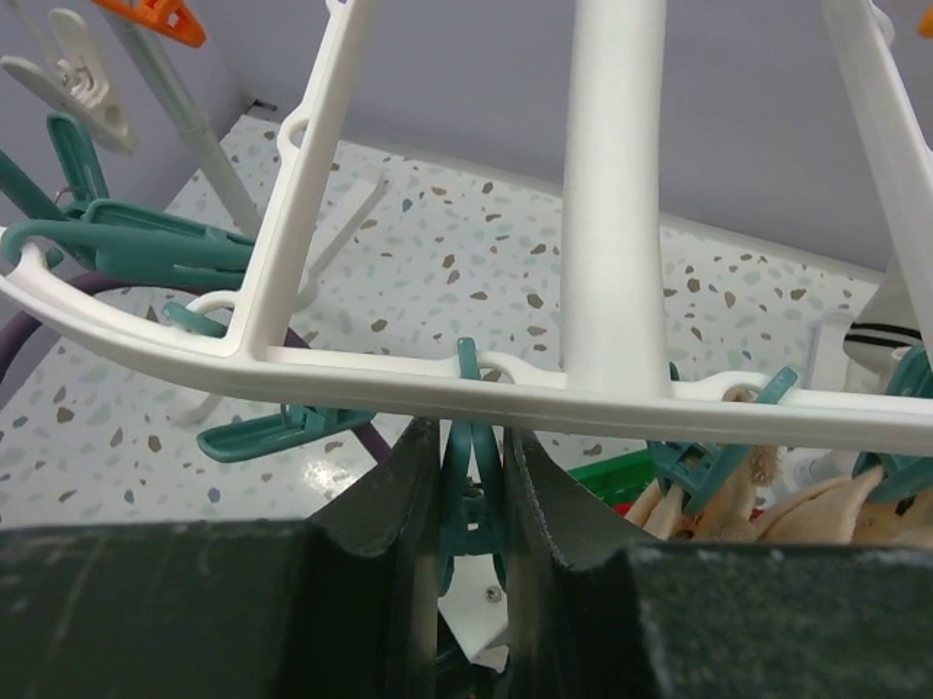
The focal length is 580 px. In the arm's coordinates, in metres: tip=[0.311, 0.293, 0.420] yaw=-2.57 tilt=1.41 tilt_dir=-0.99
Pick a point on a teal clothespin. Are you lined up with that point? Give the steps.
Teal clothespin: pixel (474, 436)
Going straight down, the gripper lands at: (472, 427)
Offset right in the picture ≈ 0.002 m
Offset up in the picture ≈ -0.011 m
Picture right, in the arm's axes = (cos(yaw), sin(yaw)) = (cos(-2.57), sin(-2.57)) = (-0.841, -0.541)
Picture up, in the arm's axes = (-sin(yaw), cos(yaw)) = (0.541, -0.841)
Move = offset right * picture right + offset up * picture up = 0.002 * (-0.841, -0.541) + (-0.011) * (0.541, -0.841) = (-0.008, 0.008) m
New position = tip + move = (0.311, 0.293) + (-0.008, 0.008) = (0.303, 0.301) m
Distance to move = sqrt((-0.008)^2 + 0.008^2) = 0.011 m
Lined up (within 0.02 m)? 0.011 < 0.02, so yes
